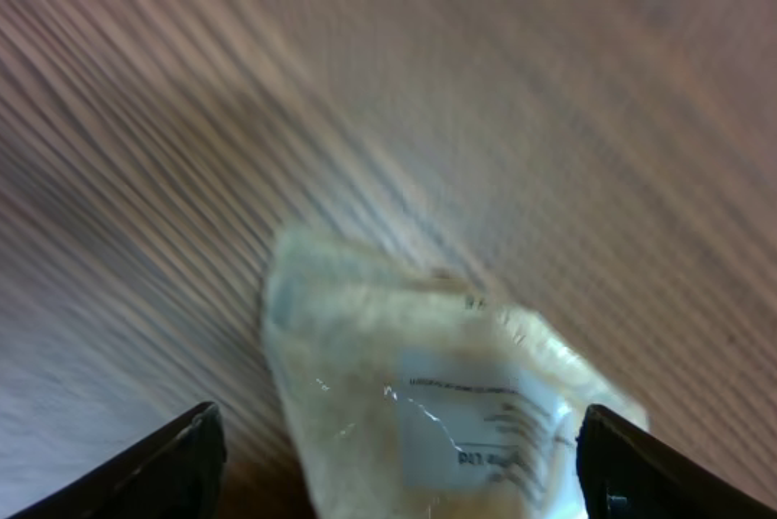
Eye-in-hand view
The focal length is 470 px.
How far does the arm still need to advance before the fingertips are even with the packet in centimeters? A rough figure will do.
=> 6
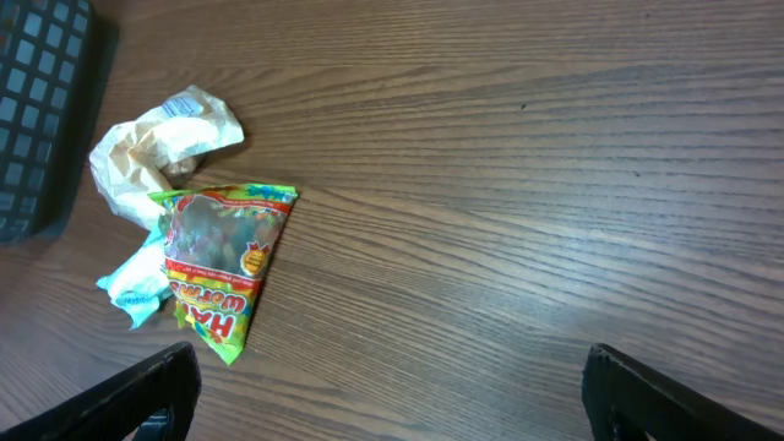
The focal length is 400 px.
How far does the arm still need to advance before the fingertips are even with the packet near [224, 221] in centimeters? A rough figure will do.
=> 26
